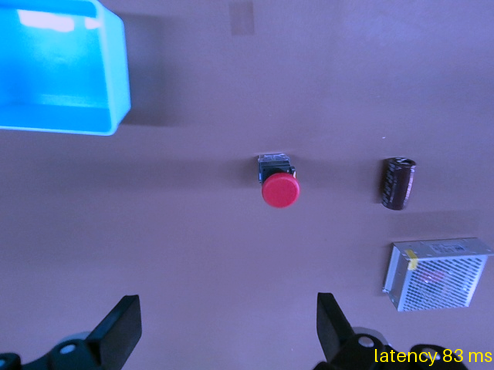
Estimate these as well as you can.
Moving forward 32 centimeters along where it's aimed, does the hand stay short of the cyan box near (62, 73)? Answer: Nope.
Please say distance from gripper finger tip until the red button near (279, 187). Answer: Measured from the fingertips, the red button near (279, 187) is 15.5 centimeters away.
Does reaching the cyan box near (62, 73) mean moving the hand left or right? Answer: The cyan box near (62, 73) is positioned to the gripper's left.
